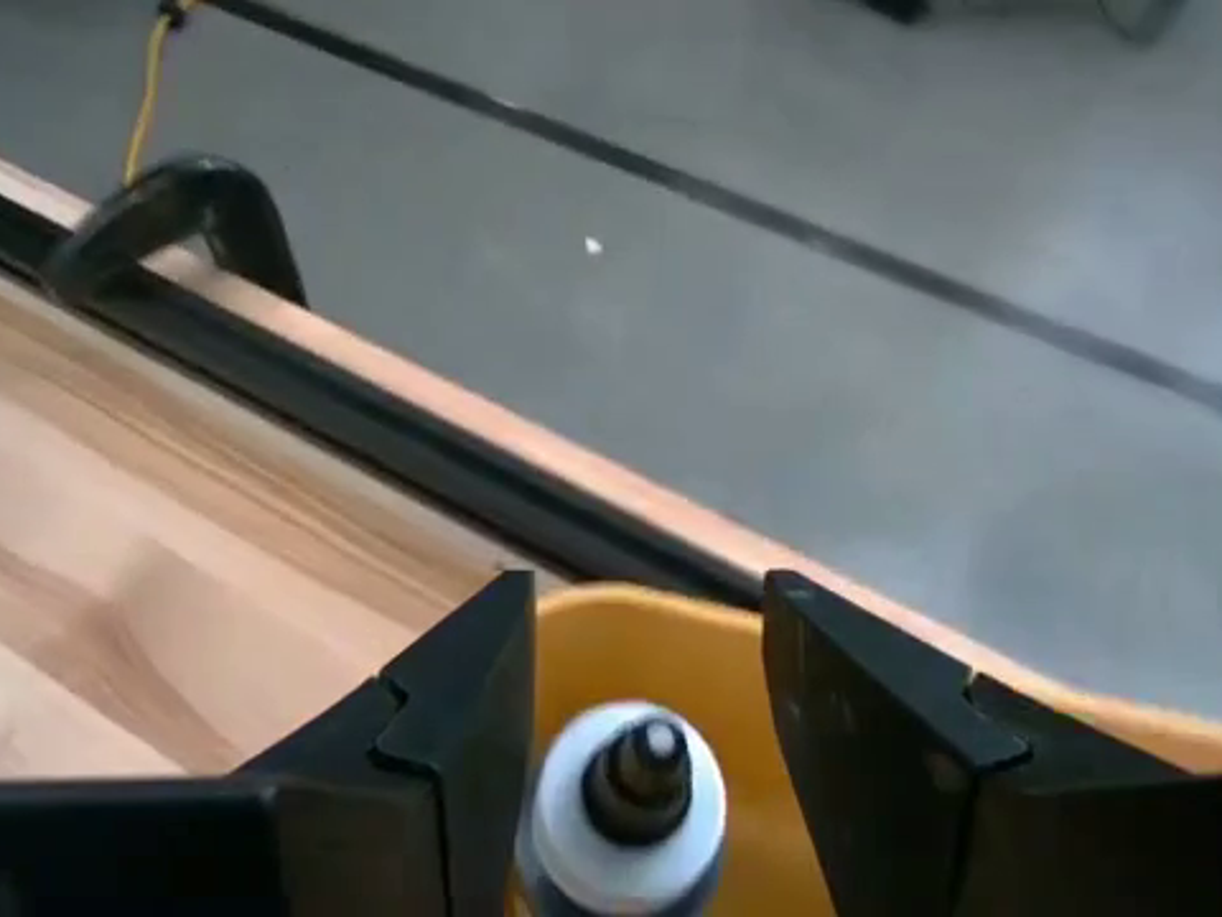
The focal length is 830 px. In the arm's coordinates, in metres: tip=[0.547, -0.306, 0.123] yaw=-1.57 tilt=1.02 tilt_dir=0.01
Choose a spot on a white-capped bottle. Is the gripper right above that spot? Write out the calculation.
White-capped bottle: pixel (625, 796)
Spot straight below the gripper: (627, 832)
Error right in the image ~ -0.005 m
Error up in the image ~ -0.022 m, ignoring height (the point only appears above the landing spot because of the viewpoint)
Image right, in the arm's axes = (cos(yaw), sin(yaw)) = (cos(-1.57), sin(-1.57)) = (0.001, -1.000)
Image up, in the arm's axes = (-sin(yaw), cos(yaw)) = (1.000, 0.001)
Move = error right * image right + error up * image up = -0.005 * (0.001, -1.000) + (-0.022) * (1.000, 0.001) = (-0.022, 0.005) m
Target = tip + move = (0.547, -0.306) + (-0.022, 0.005) = (0.525, -0.301) m
Length of the move = sqrt((-0.022)**2 + 0.005**2) = 0.023 m
Lined up (within 0.02 m)? 0.023 >= 0.02, so no
